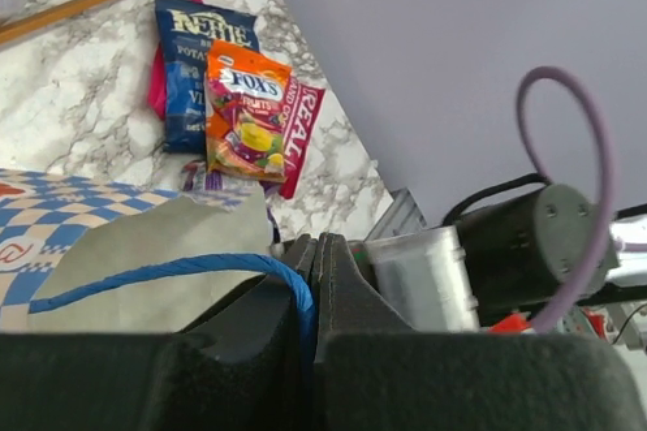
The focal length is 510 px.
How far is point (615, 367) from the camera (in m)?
0.032
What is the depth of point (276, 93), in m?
0.680
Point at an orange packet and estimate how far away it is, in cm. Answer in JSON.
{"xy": [247, 83], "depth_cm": 64.1}
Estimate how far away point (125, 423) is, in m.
0.030
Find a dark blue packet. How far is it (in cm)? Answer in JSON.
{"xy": [189, 25], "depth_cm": 64.2}
